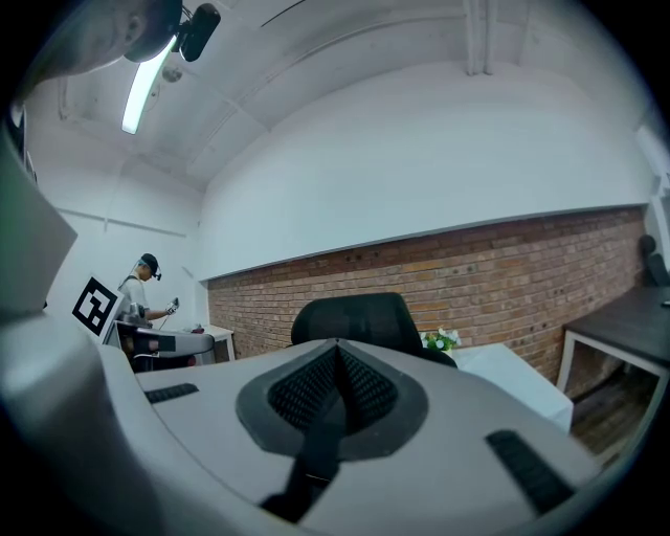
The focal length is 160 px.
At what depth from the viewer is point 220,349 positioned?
172.5 centimetres

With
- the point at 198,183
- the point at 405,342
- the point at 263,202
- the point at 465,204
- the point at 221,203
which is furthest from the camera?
the point at 198,183

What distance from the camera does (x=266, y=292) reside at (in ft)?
4.449

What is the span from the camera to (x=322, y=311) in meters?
0.447

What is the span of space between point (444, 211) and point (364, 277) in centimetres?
57.8

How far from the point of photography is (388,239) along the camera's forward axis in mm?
819

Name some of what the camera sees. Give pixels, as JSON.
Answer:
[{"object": "person", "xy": [138, 288]}]

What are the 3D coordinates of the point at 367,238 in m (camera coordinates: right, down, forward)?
(0.172, -0.158, 0.849)

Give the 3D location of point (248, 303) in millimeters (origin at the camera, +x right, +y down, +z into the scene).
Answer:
(-899, 369, 1475)

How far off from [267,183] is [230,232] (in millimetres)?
673

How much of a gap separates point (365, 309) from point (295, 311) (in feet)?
3.011

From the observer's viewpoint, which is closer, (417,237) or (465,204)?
(465,204)

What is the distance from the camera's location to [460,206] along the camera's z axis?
644mm

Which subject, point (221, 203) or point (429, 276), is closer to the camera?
point (429, 276)

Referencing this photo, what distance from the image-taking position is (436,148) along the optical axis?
27.44 inches

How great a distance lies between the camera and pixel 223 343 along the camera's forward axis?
5.483 feet

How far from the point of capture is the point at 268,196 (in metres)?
1.252

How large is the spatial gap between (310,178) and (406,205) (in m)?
0.713
